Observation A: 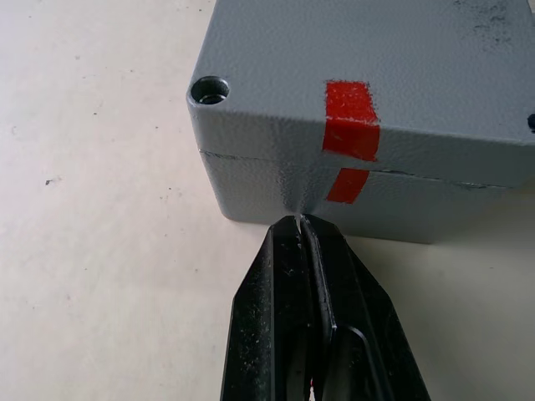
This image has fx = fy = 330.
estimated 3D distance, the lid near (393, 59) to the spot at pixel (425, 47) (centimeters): 1
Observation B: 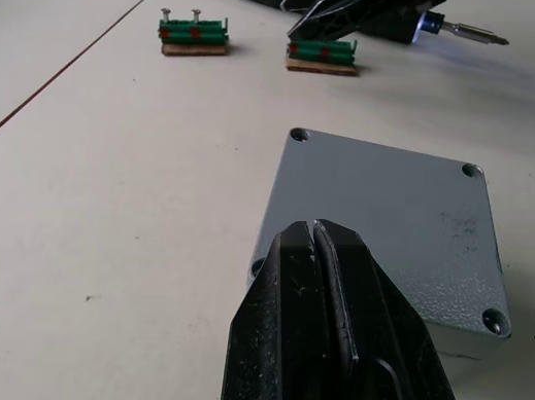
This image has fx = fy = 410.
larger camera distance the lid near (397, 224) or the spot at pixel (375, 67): spot at pixel (375, 67)
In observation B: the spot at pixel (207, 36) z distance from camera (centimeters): 29
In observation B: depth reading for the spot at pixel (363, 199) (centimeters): 14
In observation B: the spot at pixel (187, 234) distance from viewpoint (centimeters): 19
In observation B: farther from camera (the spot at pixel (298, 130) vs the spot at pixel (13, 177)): spot at pixel (13, 177)
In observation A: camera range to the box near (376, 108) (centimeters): 6
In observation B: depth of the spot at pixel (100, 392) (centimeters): 15
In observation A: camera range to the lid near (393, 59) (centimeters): 7
